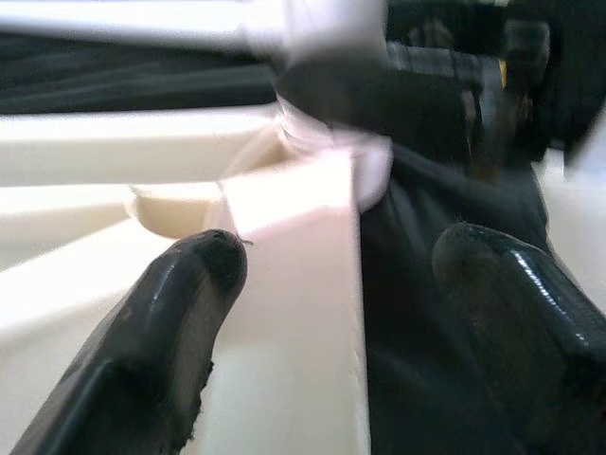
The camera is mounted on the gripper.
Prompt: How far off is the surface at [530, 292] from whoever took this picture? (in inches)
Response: 2.5 inches

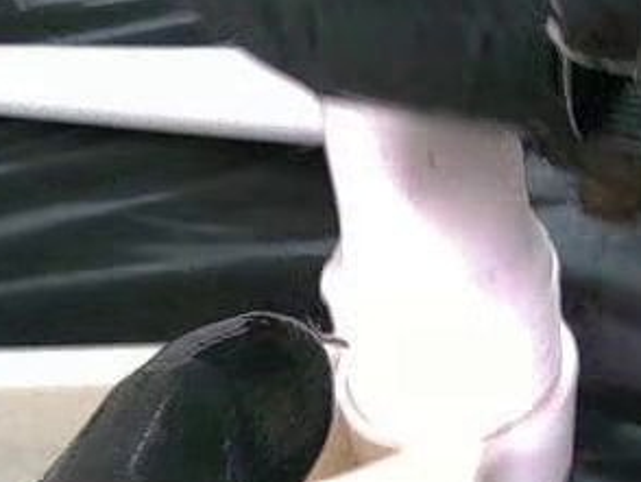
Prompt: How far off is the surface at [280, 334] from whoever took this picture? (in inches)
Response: 3.9 inches

